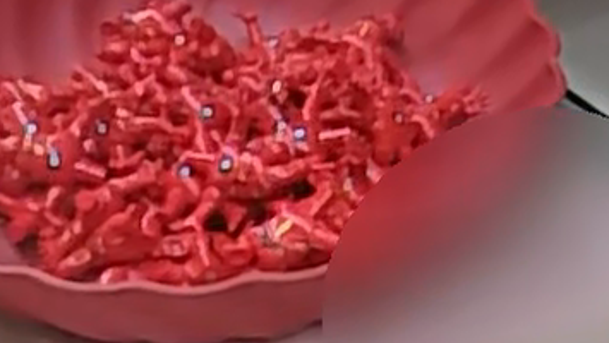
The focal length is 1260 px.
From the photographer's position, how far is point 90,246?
0.410m

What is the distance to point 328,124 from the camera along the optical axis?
1.433 ft

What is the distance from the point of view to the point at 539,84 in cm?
44.5

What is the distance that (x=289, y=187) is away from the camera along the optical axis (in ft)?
1.336

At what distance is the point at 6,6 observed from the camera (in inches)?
21.99

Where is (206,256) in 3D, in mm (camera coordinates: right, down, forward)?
(-31, 27, 401)

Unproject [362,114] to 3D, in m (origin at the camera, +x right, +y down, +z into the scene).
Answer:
(0.020, -0.020, 0.441)

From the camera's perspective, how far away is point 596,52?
0.505 metres

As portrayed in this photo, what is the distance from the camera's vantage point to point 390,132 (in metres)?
0.450

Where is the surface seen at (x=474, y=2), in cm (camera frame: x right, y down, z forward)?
(6.7, -6.7, 50.1)

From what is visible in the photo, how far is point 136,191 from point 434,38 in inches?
6.31

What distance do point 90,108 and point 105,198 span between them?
0.034 m

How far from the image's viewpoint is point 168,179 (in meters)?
0.422

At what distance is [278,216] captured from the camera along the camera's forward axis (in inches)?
15.71

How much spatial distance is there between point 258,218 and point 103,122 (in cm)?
6.6
